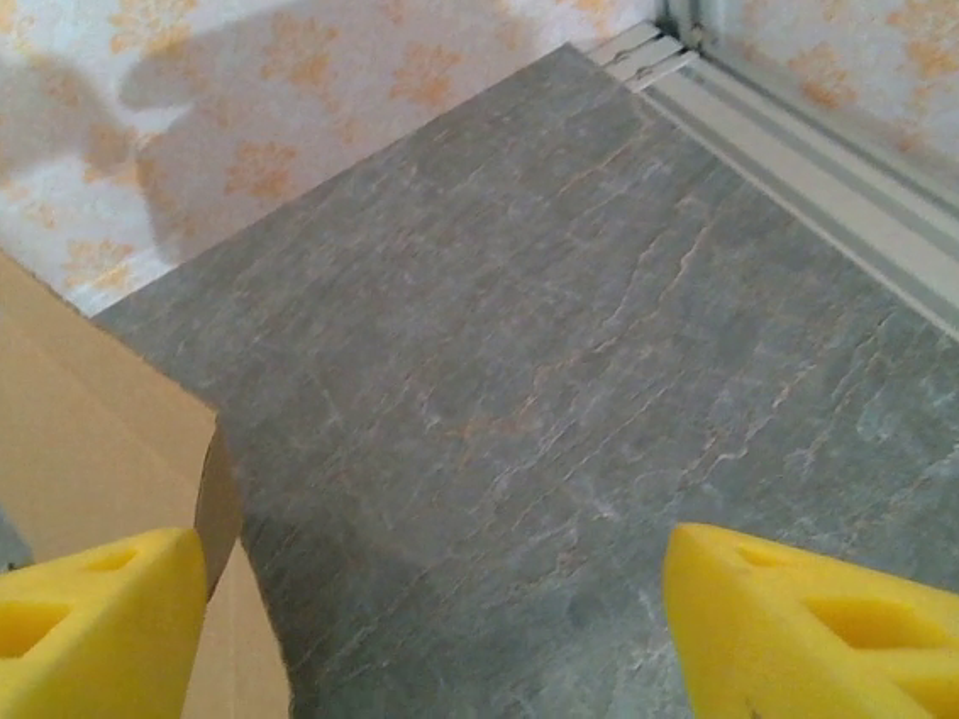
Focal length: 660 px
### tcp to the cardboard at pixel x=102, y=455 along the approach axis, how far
127 millimeters

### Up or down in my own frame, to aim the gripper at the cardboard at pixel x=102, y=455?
Down

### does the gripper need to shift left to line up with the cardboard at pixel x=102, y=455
Yep

